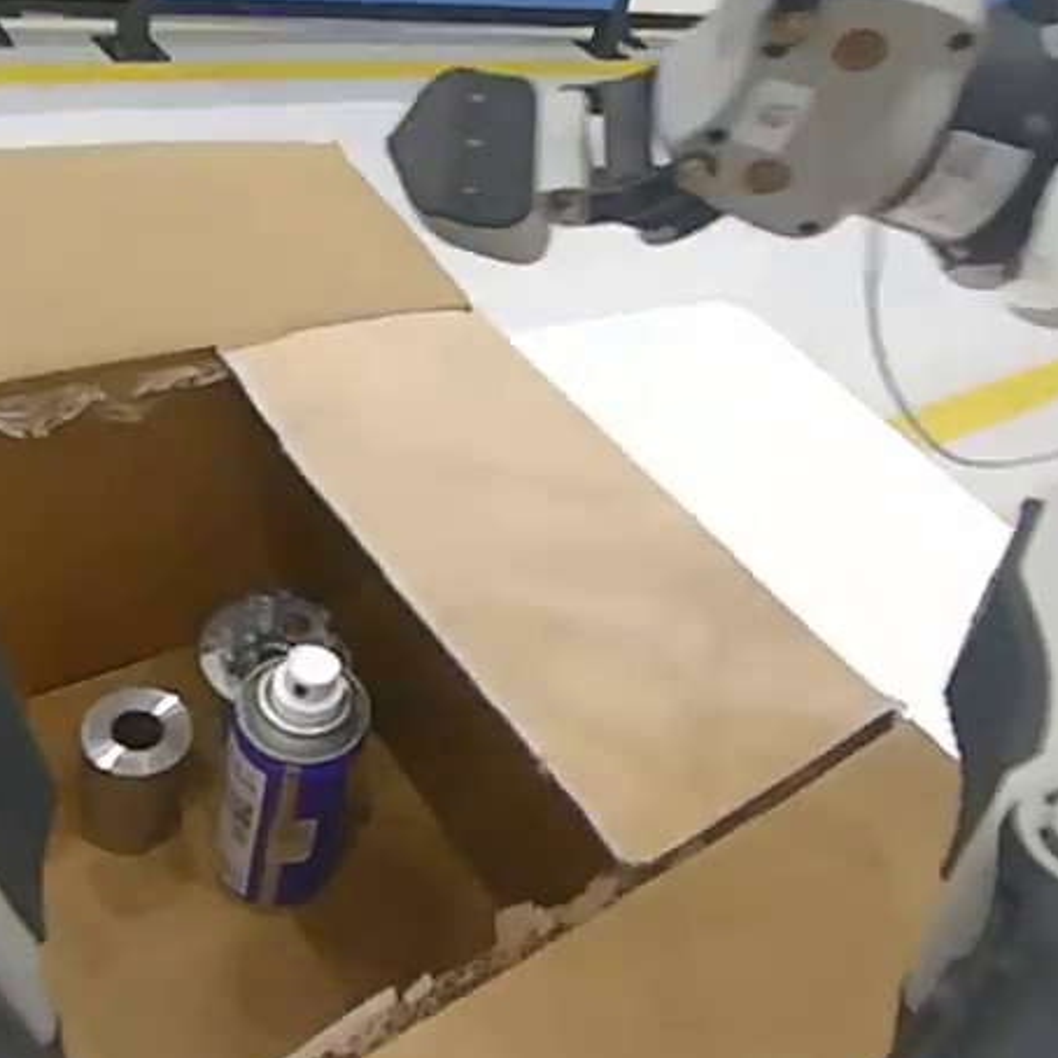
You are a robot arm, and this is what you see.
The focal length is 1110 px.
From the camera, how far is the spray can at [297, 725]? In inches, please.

13.8 inches

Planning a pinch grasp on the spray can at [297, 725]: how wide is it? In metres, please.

0.041 metres

